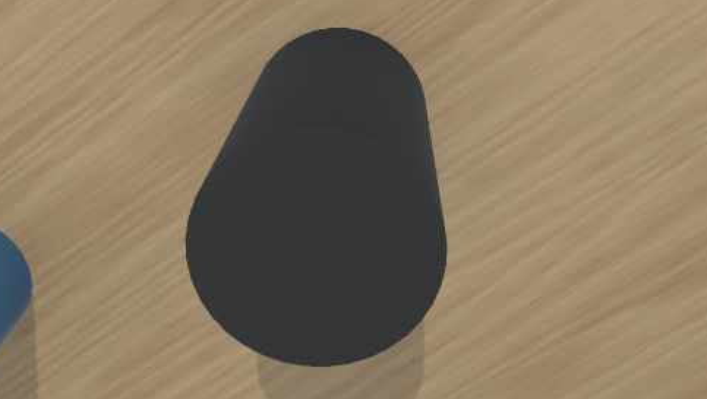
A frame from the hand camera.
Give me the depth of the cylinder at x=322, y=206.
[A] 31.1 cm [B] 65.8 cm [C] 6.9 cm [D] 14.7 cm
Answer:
D
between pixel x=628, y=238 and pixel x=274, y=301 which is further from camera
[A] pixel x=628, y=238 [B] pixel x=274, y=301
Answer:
A
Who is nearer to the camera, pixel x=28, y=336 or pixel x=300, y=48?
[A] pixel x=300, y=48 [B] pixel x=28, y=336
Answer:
A
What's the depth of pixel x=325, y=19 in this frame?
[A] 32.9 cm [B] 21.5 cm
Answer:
B
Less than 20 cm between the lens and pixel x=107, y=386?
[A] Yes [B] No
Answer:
B
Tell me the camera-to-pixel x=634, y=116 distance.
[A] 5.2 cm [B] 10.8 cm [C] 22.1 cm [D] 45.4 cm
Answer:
C
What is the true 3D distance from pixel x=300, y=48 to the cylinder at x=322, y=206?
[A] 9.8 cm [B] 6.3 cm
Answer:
B
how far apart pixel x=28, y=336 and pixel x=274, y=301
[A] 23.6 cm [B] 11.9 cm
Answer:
B
